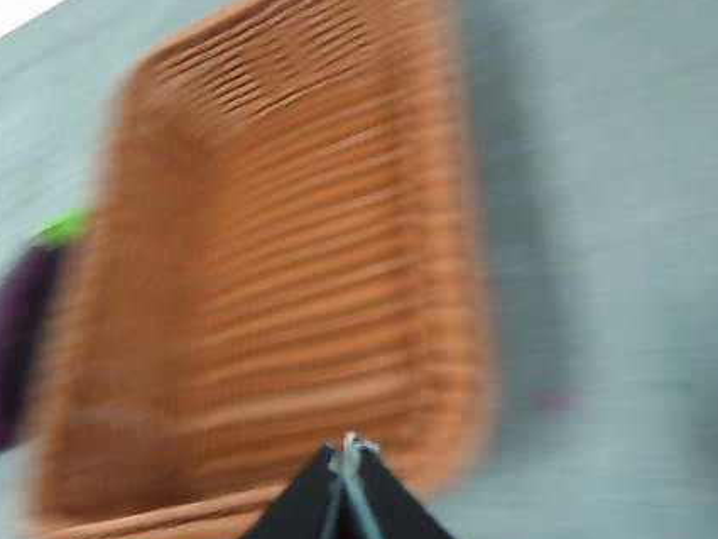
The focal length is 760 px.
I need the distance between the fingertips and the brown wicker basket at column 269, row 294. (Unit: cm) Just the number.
23.2

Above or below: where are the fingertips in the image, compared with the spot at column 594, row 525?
above

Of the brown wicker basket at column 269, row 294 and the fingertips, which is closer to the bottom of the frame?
the fingertips

